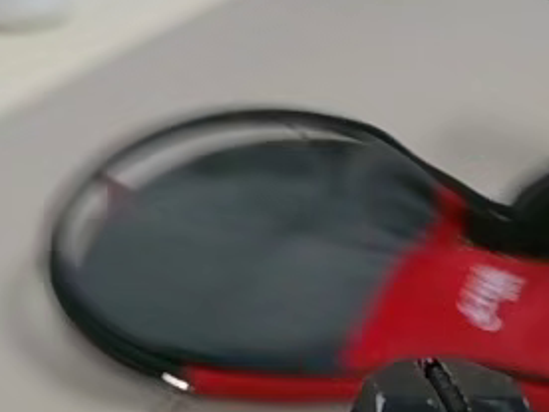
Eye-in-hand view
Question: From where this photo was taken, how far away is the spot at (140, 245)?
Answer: 346mm

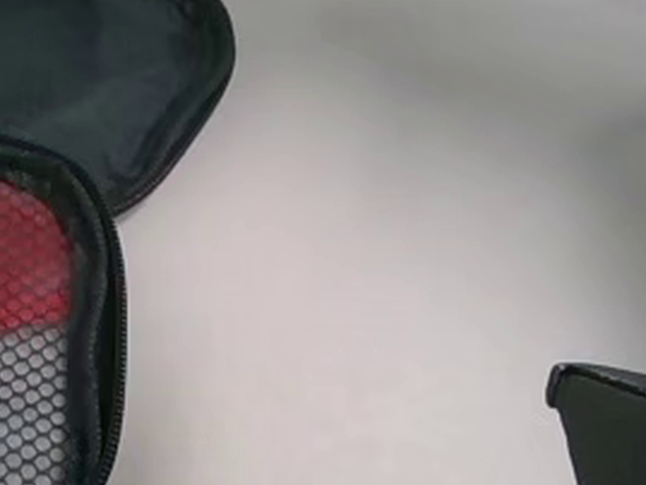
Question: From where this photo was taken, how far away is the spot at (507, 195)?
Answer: 283mm

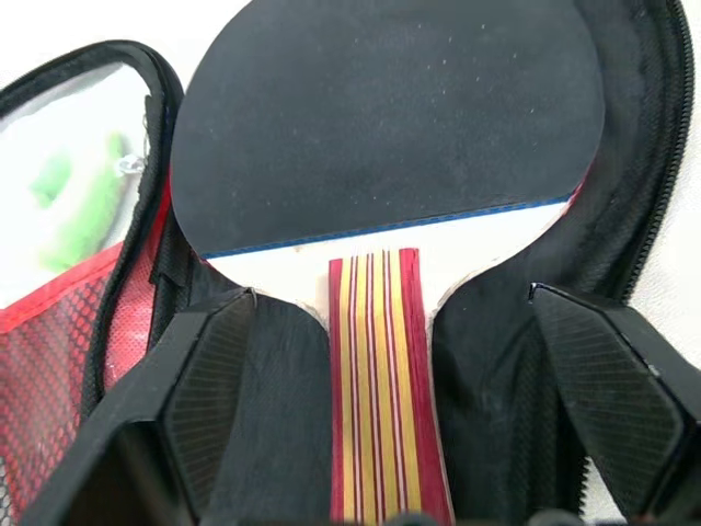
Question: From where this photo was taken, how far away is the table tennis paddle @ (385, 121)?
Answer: 146mm

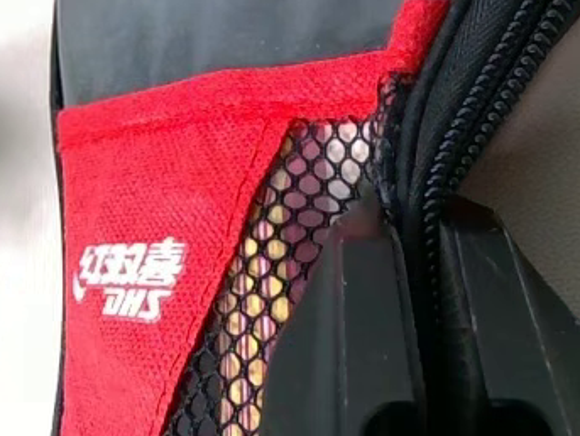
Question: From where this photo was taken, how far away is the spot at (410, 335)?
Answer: 69mm

